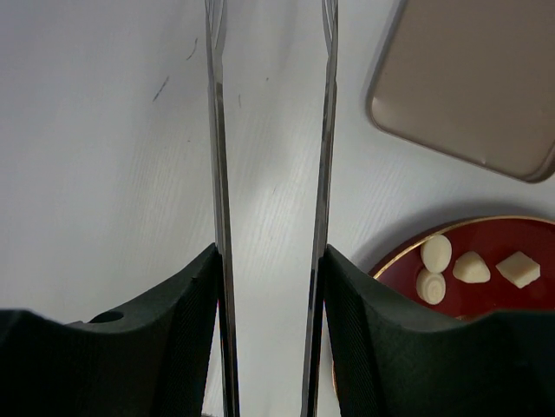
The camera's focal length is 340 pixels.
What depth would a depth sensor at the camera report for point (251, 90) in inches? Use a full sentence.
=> In this image, the depth of point (251, 90) is roughly 11.1 inches.
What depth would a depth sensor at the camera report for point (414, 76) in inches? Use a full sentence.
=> In this image, the depth of point (414, 76) is roughly 11.2 inches.
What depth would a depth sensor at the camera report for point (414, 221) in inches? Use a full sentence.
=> In this image, the depth of point (414, 221) is roughly 12.7 inches.
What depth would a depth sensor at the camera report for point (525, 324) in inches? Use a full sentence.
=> In this image, the depth of point (525, 324) is roughly 1.3 inches.
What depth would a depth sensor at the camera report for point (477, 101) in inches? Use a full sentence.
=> In this image, the depth of point (477, 101) is roughly 11.5 inches.
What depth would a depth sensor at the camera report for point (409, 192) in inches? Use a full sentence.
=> In this image, the depth of point (409, 192) is roughly 12.4 inches.
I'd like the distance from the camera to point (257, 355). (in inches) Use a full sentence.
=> The camera's distance to point (257, 355) comes out to 14.2 inches.
